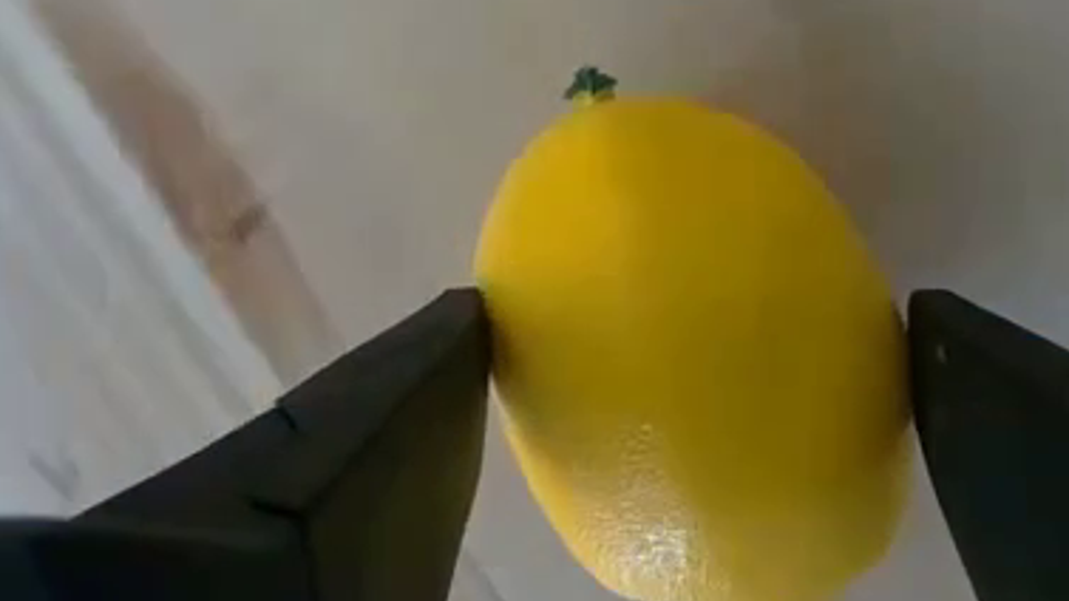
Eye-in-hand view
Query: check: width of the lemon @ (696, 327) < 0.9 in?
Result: no
